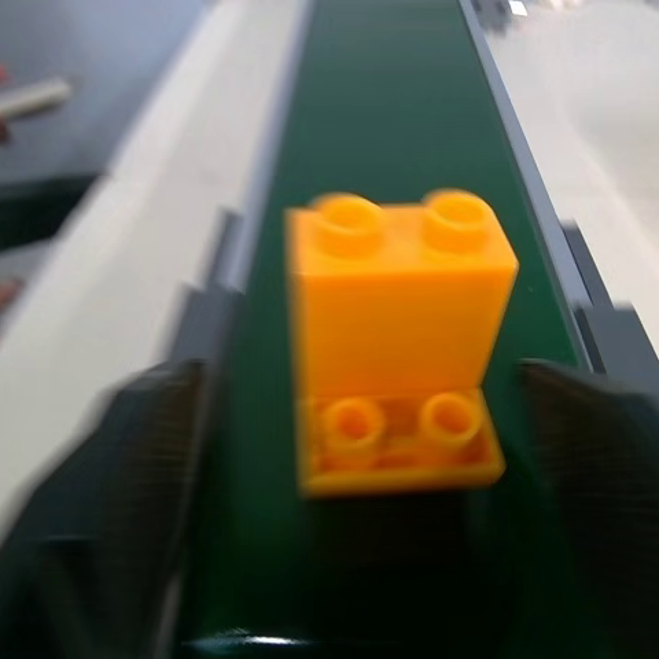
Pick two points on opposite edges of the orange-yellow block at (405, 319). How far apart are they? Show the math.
Real size ≈ 4.7 cm
Opposite edges: (400, 203), (413, 490)
Apparent size = √((413 − 400)² + (490 − 203)²) = 287 px
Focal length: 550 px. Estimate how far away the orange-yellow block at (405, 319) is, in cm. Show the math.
Distance = focal length × real size ÷ apparent size = 550 × 4.7 ÷ 287 = 9.0 cm
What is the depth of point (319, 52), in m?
0.230
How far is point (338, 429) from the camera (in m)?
0.088
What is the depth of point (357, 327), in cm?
8.2
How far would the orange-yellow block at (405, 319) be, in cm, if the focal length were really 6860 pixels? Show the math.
Distance = focal length × real size ÷ apparent size = 6860 × 4.7 ÷ 287 = 112.3 cm
